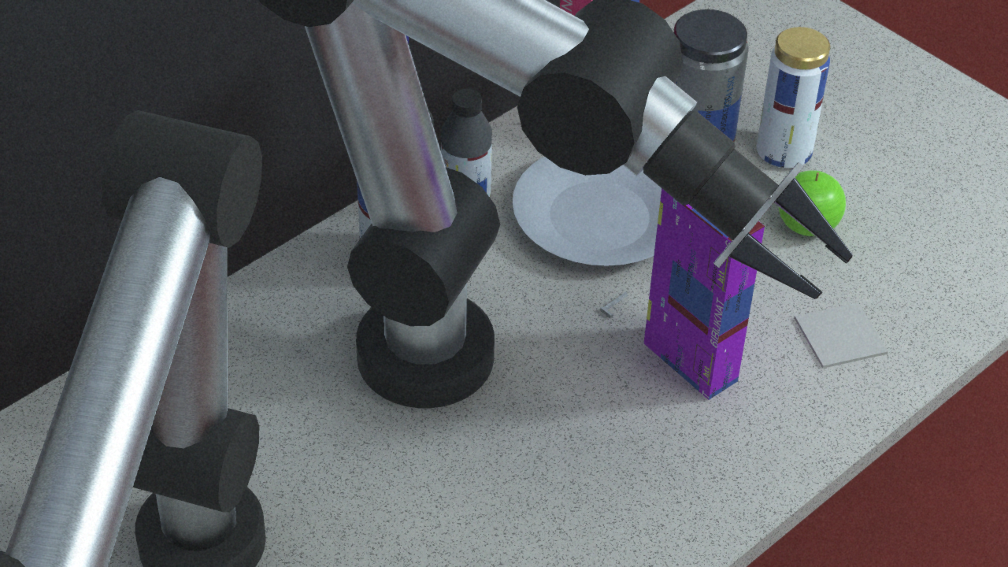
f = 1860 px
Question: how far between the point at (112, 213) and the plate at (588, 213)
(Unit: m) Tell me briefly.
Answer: Somewhere around 0.68 m.

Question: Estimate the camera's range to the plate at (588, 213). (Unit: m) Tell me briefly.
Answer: 1.97 m.

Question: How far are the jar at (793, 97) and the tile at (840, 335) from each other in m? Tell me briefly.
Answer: Looks like 0.27 m.

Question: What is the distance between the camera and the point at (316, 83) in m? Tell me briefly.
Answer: 2.34 m from the camera.

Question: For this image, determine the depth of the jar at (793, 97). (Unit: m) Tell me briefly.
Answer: Its depth is about 1.95 m.

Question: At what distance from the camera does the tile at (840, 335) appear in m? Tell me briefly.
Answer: Looks like 1.85 m.

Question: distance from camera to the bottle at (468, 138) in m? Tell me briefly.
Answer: It's 1.89 m away.

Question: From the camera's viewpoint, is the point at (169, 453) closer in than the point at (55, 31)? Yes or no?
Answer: Yes

